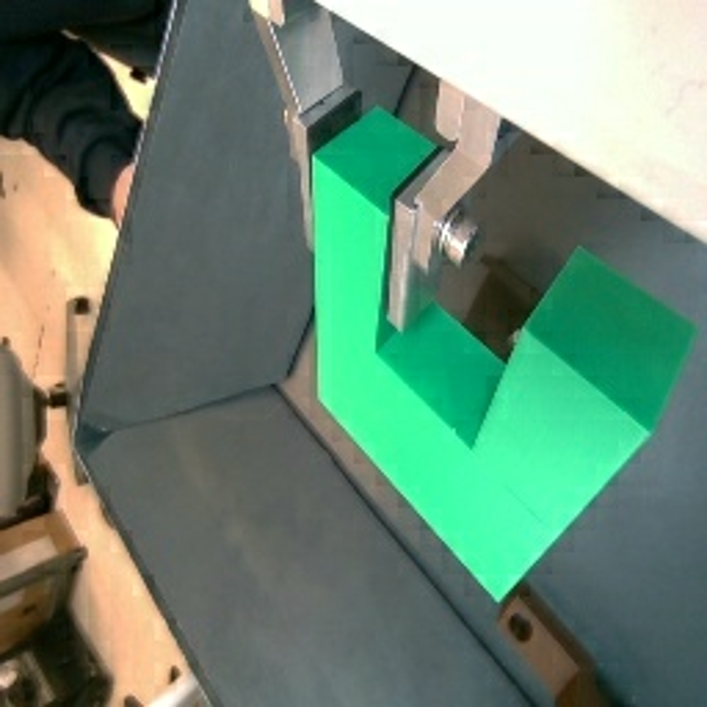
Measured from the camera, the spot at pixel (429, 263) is 11 cm away.
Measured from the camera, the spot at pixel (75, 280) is 226 cm away.
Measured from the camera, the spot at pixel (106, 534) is 230 cm away.
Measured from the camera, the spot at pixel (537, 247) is 37 cm away.
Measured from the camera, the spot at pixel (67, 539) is 245 cm away.
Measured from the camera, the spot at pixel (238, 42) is 39 cm away.
